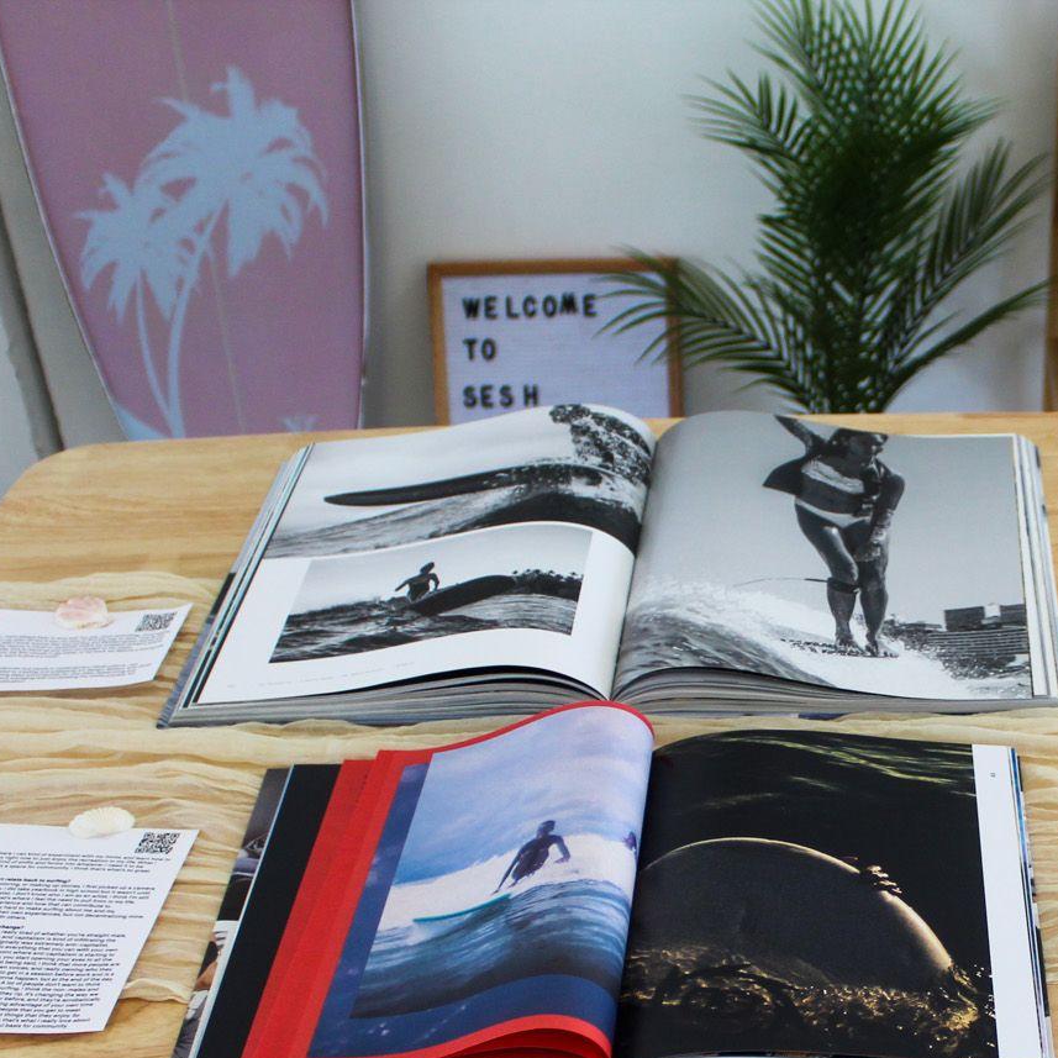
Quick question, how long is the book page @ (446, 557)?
close to 0.28 meters
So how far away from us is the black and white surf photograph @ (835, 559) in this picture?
I'd say 1.47 meters.
